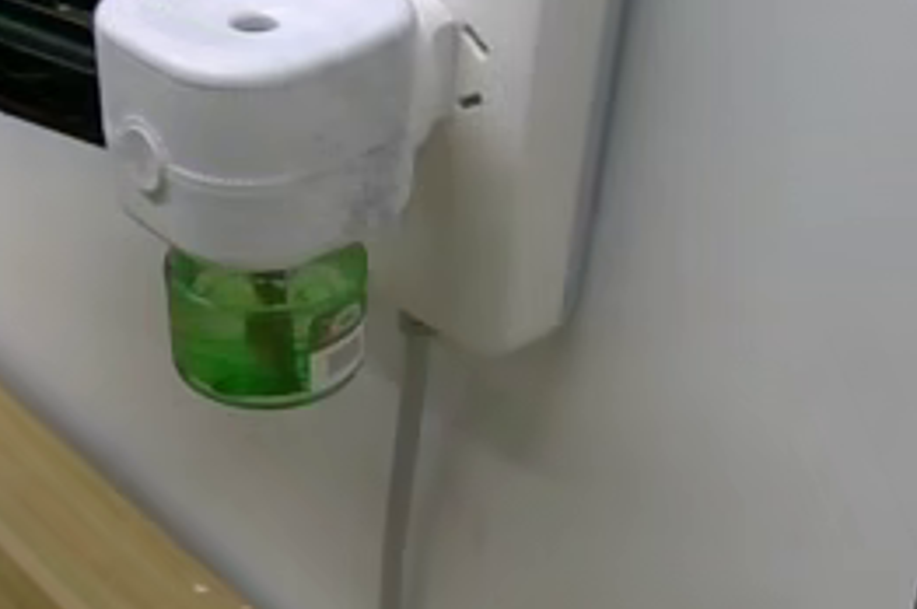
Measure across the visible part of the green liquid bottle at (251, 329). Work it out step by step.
True size ≈ 4.1 cm
Endpoints: (174, 333), (366, 325)
Apparent size = sqrt((366 - 174)^2 + (333 - 325)^2) = 192 px
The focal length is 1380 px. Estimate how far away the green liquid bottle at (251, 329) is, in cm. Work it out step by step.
Depth = focal length * true size / apparent size = 1380 * 4.1 / 192 = 29.5 cm
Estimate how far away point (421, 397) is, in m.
0.403
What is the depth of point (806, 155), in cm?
27.7
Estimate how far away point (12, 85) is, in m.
0.303
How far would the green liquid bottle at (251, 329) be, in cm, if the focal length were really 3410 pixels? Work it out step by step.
Depth = focal length * true size / apparent size = 3410 * 4.1 / 192 = 72.8 cm
